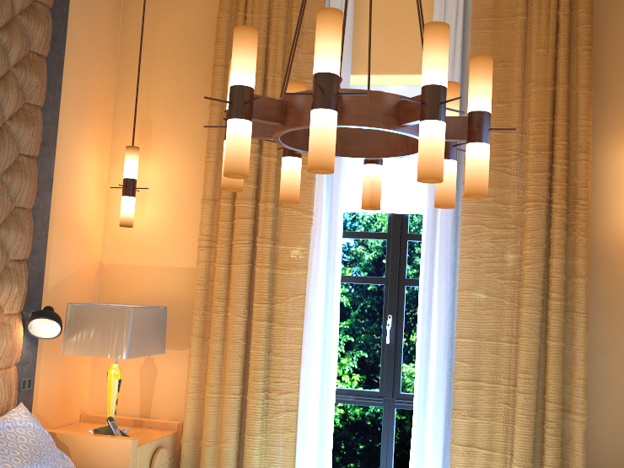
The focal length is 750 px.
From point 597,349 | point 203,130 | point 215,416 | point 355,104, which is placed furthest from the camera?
point 203,130

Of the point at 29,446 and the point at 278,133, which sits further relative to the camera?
the point at 29,446

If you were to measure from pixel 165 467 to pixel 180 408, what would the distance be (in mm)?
433

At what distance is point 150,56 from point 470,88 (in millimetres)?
3101

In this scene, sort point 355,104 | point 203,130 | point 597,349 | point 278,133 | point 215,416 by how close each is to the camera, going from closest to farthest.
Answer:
point 355,104 < point 278,133 < point 597,349 < point 215,416 < point 203,130

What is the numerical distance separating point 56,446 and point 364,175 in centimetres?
231

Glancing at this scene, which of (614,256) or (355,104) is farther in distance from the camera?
(614,256)

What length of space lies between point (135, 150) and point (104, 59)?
2.32 ft

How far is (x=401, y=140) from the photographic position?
10.1ft

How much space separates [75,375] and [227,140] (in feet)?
9.64

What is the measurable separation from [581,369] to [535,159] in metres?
1.24

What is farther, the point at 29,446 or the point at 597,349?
the point at 597,349

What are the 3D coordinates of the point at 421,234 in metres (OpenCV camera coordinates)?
(0.72, 0.01, 4.93)

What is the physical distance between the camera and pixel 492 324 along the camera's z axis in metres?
4.38

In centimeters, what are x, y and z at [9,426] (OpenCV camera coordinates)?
(-155, 99, 393)

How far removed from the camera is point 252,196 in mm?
4760

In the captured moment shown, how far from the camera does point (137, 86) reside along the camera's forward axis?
503 centimetres

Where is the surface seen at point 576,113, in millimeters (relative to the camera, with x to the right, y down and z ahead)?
(1567, -715, 4356)

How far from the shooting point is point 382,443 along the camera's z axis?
4.87 m

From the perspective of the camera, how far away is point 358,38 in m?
4.90

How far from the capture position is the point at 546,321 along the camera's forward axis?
431 cm

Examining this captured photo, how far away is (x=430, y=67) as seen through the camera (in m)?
2.45

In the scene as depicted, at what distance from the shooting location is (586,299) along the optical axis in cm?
421
